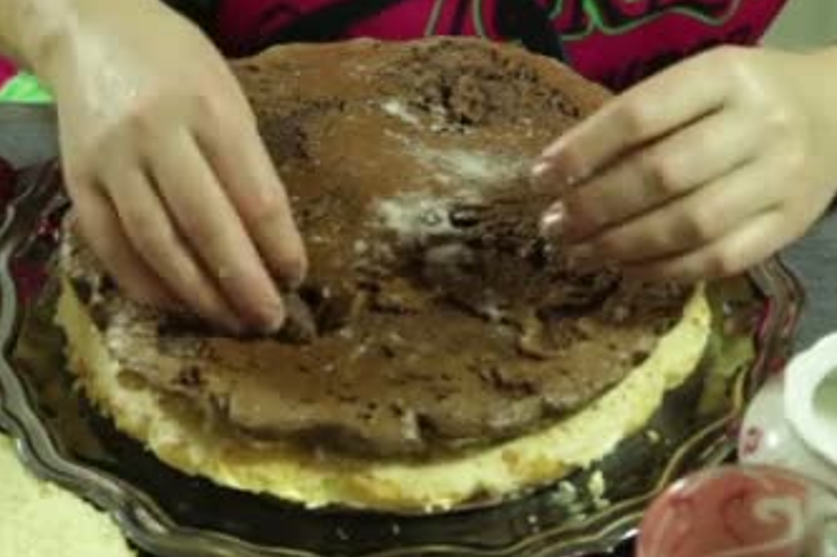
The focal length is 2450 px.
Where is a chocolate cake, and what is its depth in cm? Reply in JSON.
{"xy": [394, 288], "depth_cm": 91.8}
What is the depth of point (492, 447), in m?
0.882
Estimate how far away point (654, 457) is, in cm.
90.0
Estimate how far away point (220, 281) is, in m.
0.887
